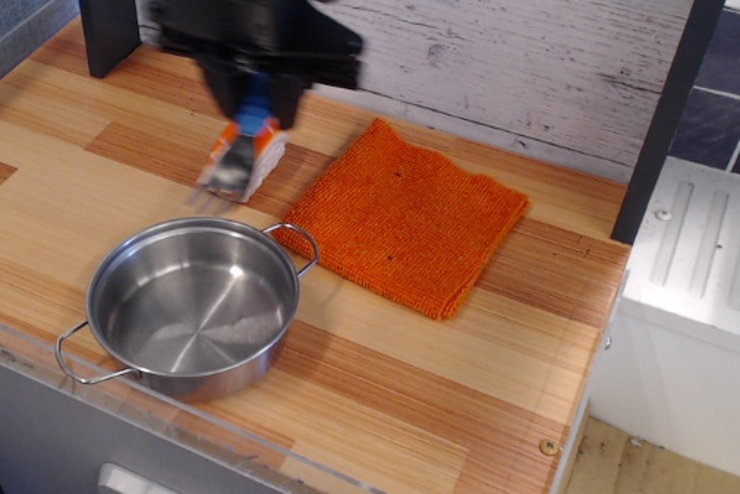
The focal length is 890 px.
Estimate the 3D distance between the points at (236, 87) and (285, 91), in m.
0.04
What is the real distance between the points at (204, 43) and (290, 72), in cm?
4.5
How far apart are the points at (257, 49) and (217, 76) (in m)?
0.03
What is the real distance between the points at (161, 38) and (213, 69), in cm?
3.0
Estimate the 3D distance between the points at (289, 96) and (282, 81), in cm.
1.2
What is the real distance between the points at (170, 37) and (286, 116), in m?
0.07
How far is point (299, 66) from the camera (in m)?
0.41
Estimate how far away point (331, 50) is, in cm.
40.1
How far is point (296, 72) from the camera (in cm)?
41.4
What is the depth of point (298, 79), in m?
0.41
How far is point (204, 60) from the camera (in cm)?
42.1
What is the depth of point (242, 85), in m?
0.47
